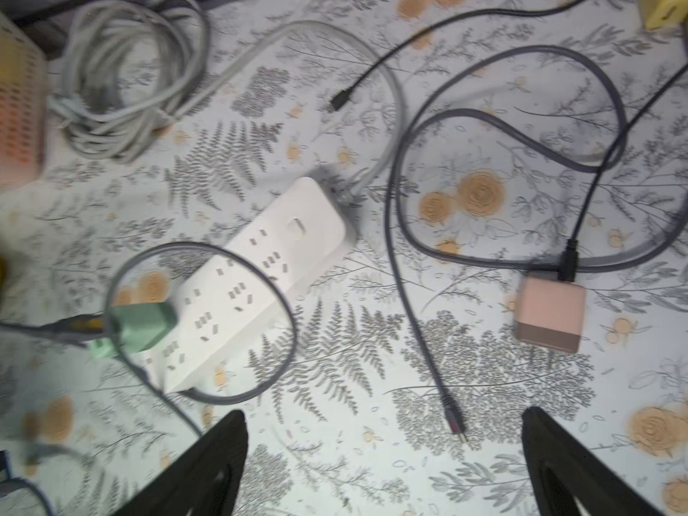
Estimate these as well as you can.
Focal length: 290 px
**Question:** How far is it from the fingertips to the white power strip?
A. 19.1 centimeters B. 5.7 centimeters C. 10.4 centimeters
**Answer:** A

